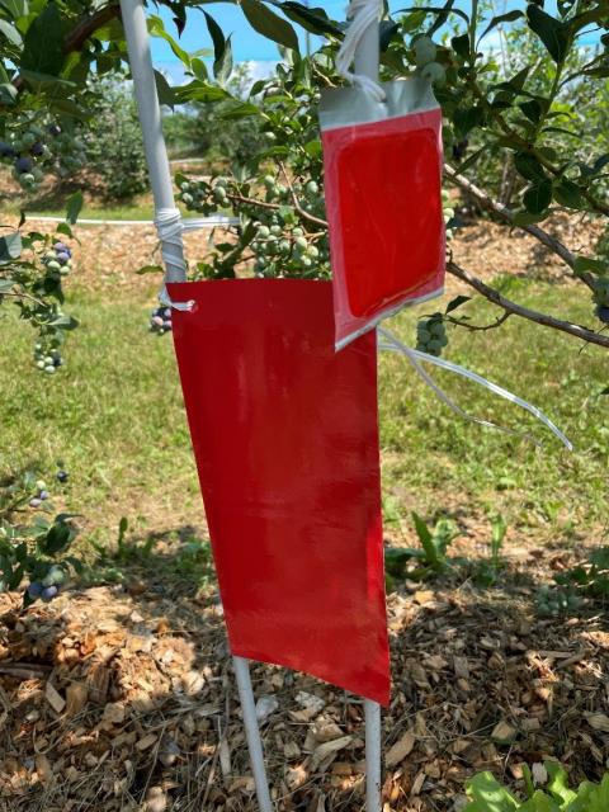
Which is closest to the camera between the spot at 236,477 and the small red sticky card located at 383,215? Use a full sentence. Between the small red sticky card located at 383,215 and the spot at 236,477, the nearer to the camera turns out to be the small red sticky card located at 383,215.
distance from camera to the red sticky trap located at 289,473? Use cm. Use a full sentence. The camera sees the red sticky trap located at 289,473 at a depth of 81.2 cm.
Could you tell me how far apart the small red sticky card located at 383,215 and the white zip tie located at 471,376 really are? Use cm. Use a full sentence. Taking depth into account, the small red sticky card located at 383,215 and the white zip tie located at 471,376 are 12.4 cm apart.
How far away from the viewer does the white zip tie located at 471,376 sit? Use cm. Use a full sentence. The white zip tie located at 471,376 lies at roughly 74.9 cm from the camera.
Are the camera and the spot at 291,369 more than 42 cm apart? Yes
